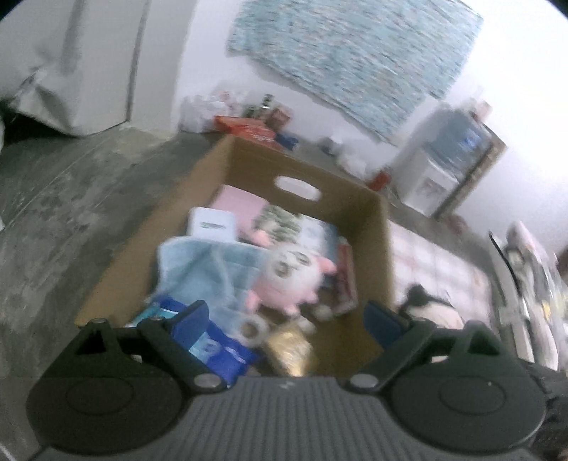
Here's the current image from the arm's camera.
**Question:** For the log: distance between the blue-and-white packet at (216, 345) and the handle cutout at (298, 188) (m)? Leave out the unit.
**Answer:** 0.303

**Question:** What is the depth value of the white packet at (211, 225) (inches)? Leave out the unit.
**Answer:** 13.2

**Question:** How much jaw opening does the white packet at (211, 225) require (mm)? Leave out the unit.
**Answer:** 66

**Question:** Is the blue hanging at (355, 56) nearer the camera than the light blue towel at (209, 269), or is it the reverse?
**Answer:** light blue towel

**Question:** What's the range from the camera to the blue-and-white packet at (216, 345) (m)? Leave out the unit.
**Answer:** 0.243

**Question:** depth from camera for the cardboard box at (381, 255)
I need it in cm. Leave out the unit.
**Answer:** 35.0

